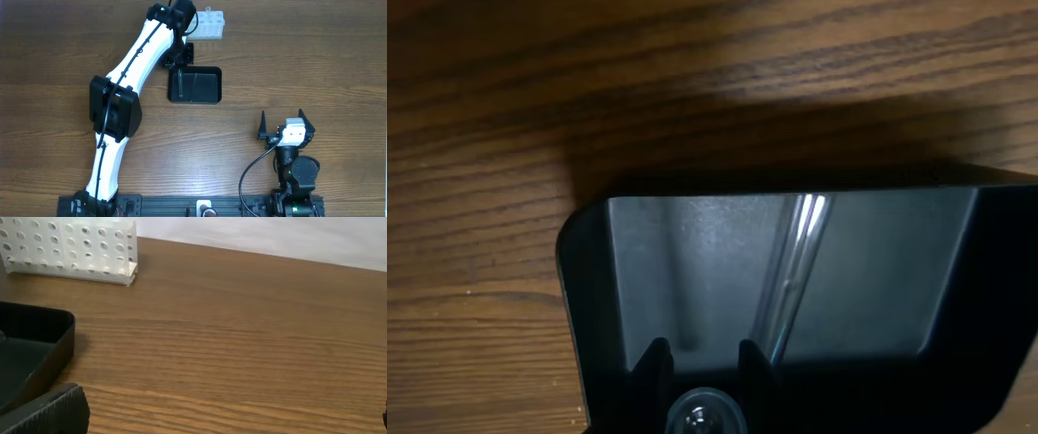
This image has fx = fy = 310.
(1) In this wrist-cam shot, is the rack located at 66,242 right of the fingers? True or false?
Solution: false
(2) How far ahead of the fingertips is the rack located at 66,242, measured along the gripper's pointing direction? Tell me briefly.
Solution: 322 mm in the pointing direction.
